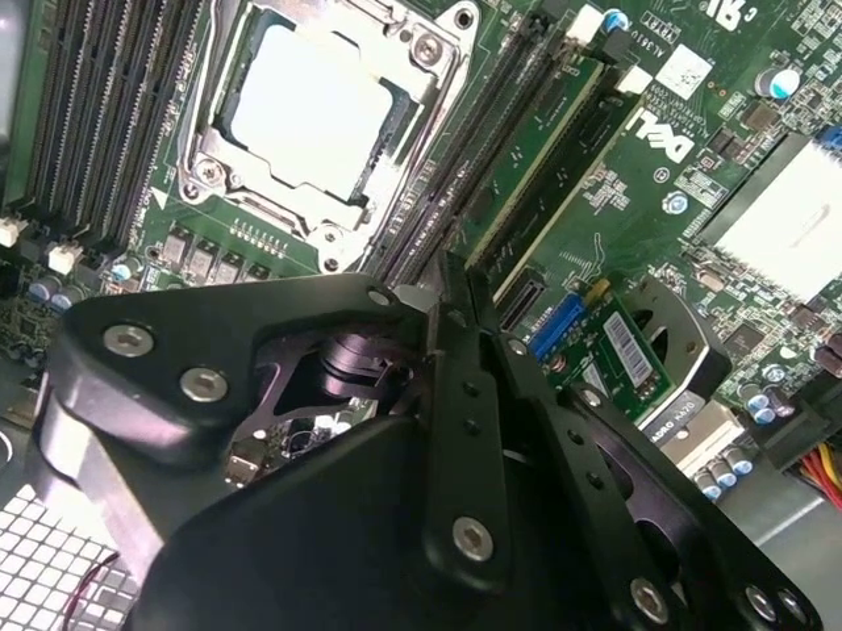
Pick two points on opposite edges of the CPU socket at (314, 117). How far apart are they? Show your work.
Real size ~ 7.9 cm
Edge pixels: (193, 90), (429, 144)
Size in the image = sqrt((429 - 193)**2 + (144 - 90)**2) = 242 px
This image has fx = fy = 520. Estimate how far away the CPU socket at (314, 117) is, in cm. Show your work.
Depth = focal length * real size / size in the image = 520 * 7.9 / 242 = 17.0 cm
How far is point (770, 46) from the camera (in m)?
0.15
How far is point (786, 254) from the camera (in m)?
0.18
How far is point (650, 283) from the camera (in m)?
0.17
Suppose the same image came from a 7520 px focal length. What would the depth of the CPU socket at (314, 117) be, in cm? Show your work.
Depth = focal length * real size / size in the image = 7520 * 7.9 / 242 = 245.5 cm
